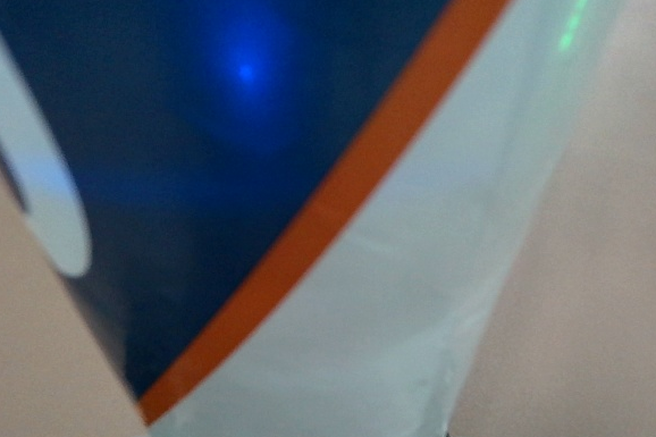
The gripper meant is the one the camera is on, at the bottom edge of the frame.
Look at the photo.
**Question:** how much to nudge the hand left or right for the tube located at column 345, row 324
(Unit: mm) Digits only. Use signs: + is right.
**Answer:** 12

